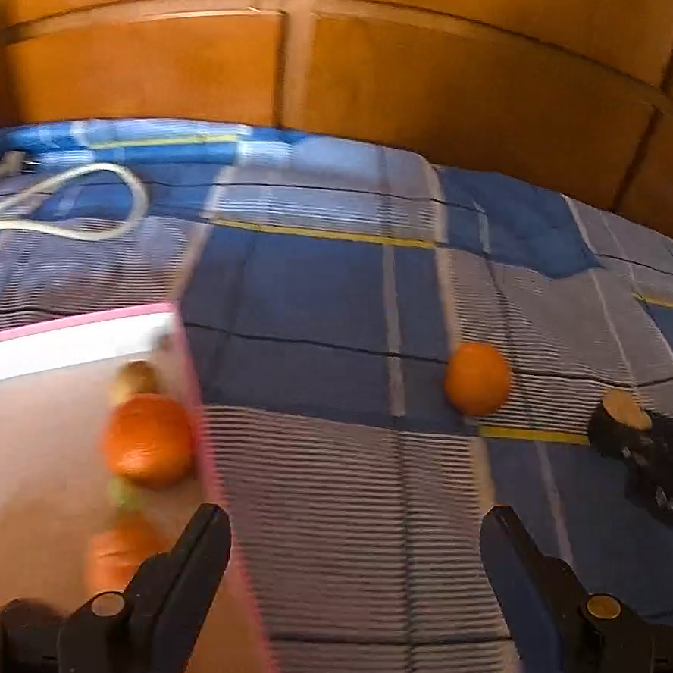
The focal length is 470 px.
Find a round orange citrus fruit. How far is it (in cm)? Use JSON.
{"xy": [477, 370], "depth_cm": 22.9}
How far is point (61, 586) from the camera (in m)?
0.14
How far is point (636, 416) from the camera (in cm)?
22.6
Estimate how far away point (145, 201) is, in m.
0.31
